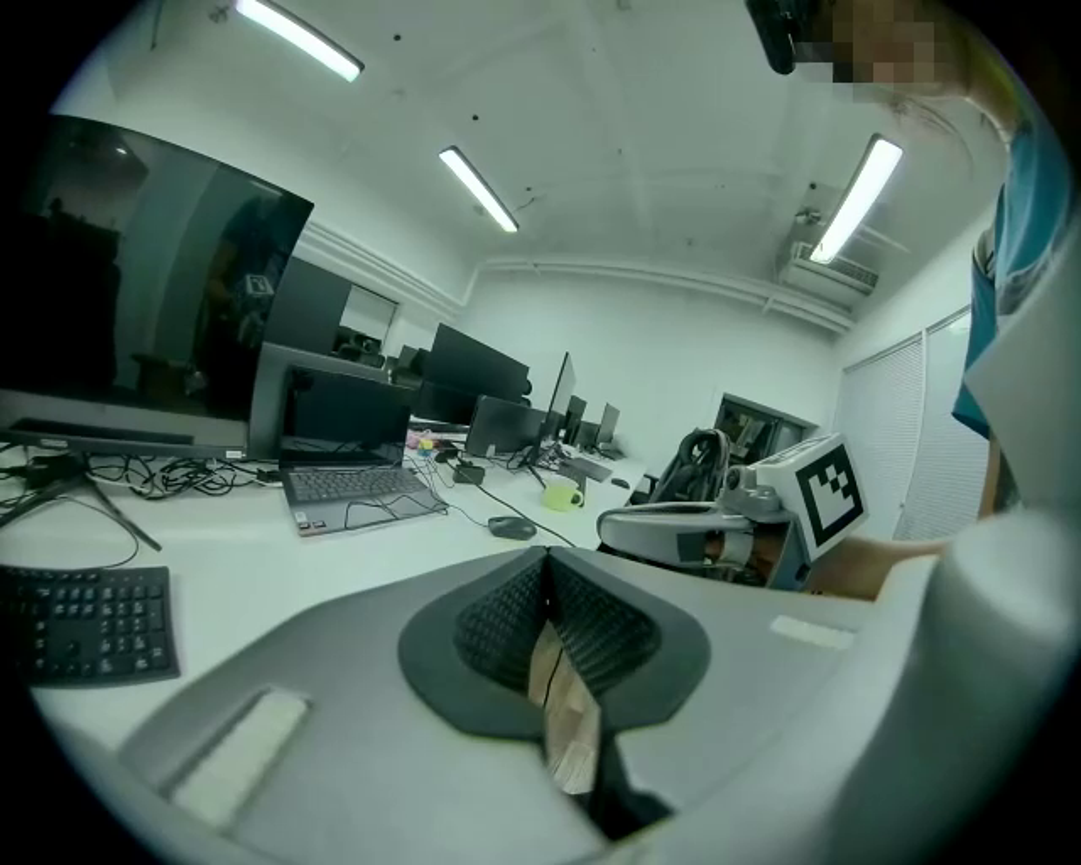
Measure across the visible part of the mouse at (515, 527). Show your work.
Actual span: about 10.5 cm
Edge pixels: (488, 527), (536, 527)
Span in the image = 536 - 488 = 48 px
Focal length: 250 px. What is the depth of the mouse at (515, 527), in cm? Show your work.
Distance from the camera = focal length * actual span / span in the image = 250 * 10.5 / 48 = 54.7 cm
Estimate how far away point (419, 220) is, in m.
2.446
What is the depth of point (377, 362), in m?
2.446
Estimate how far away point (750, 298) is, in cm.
208.3
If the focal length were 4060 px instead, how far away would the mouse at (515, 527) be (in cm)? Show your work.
Distance from the camera = focal length * actual span / span in the image = 4060 * 10.5 / 48 = 888.1 cm
